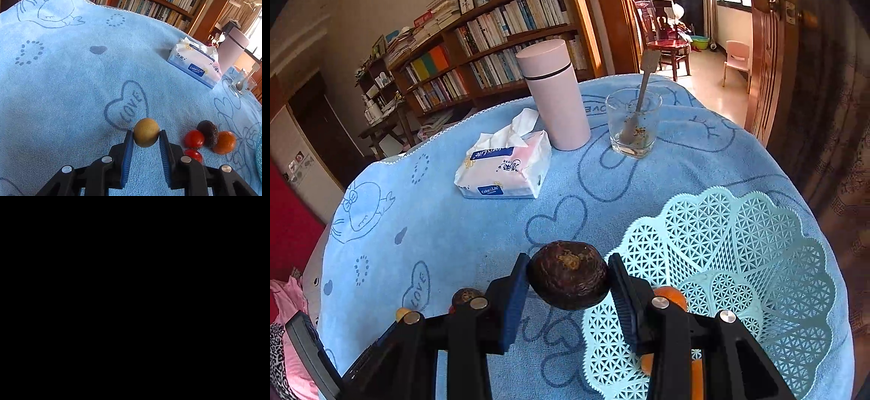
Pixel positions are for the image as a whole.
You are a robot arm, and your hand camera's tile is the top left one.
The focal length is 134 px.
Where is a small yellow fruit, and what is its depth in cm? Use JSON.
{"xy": [146, 132], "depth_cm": 11.2}
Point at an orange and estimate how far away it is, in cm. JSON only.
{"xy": [223, 142], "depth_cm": 15.6}
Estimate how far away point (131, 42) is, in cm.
27.6
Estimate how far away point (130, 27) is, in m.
0.320
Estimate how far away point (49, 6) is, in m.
0.181
